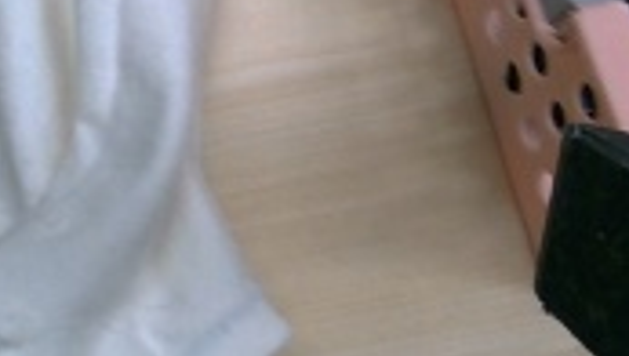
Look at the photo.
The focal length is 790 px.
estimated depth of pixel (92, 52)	20 centimetres
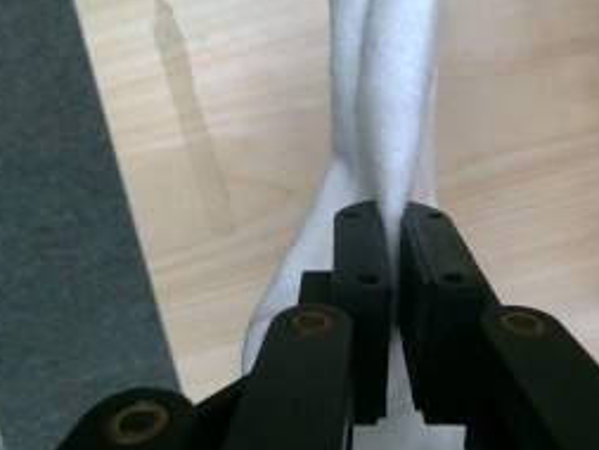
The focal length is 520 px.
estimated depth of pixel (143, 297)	88 centimetres
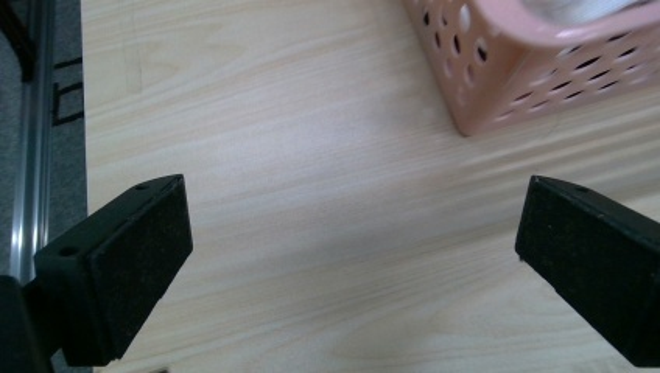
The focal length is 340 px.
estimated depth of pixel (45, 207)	90 centimetres
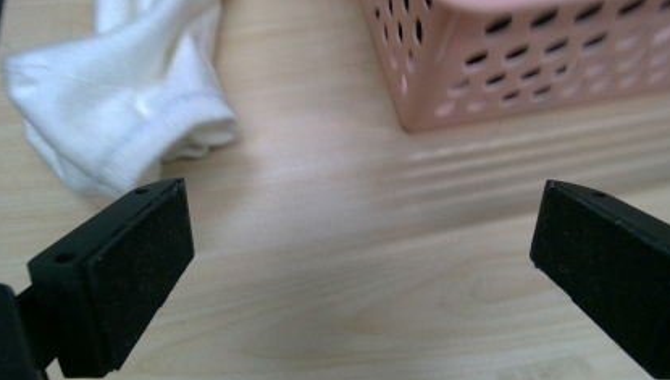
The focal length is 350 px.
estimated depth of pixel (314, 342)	14 centimetres
